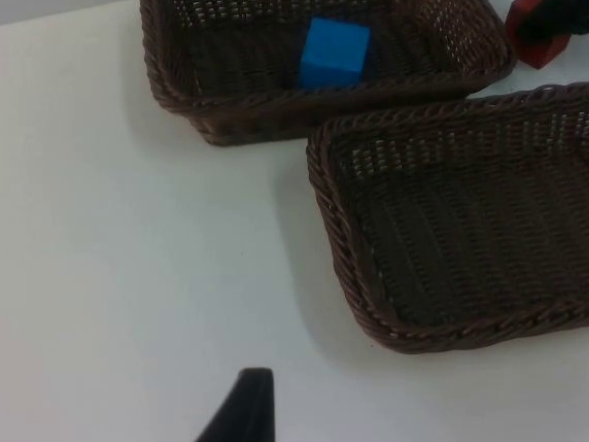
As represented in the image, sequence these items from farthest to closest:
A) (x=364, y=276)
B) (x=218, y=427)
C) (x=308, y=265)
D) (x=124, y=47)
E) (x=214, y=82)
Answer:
(x=124, y=47) > (x=214, y=82) > (x=308, y=265) > (x=364, y=276) > (x=218, y=427)

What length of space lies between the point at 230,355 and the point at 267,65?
275mm

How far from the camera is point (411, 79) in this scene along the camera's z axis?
491 millimetres

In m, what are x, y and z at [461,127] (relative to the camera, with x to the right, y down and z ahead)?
(0.128, -0.072, 0.488)

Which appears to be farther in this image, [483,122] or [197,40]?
[197,40]

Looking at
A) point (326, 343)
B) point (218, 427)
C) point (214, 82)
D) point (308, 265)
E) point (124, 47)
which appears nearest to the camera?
point (218, 427)

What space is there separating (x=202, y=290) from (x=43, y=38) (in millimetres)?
320

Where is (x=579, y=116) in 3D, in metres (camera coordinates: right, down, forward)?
(0.225, -0.082, 0.506)

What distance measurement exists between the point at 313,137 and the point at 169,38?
0.544ft

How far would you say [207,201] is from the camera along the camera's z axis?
1.638ft

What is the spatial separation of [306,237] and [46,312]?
0.630 feet

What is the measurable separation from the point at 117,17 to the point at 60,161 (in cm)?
18.9

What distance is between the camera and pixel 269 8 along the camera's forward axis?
1.967ft

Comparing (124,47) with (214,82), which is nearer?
(214,82)

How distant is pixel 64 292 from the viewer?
0.447 metres

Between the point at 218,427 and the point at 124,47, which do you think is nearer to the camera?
the point at 218,427

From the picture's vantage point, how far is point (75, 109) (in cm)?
55.3

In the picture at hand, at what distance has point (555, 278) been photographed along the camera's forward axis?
1.483 ft

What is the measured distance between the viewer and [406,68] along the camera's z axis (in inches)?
22.62

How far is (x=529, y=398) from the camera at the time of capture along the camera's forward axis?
1.354ft

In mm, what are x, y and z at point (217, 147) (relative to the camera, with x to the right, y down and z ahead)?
(-65, -61, 533)

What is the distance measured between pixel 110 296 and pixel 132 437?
0.339 feet

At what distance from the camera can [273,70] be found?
56.8cm
